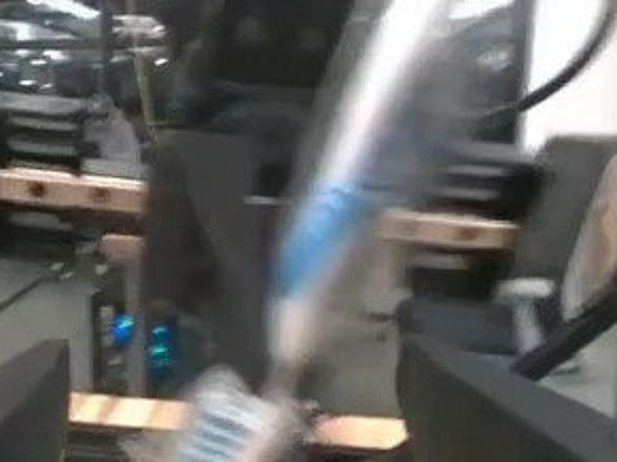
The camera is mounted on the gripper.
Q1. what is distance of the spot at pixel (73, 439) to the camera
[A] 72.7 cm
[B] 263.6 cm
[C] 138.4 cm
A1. [A]

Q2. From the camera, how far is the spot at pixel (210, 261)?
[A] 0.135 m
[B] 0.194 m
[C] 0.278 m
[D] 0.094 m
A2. [B]

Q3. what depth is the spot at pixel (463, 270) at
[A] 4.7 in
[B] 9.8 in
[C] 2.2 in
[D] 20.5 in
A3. [B]

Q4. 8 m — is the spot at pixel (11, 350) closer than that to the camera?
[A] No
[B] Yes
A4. [B]

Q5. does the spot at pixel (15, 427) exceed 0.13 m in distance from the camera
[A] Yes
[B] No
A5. [B]

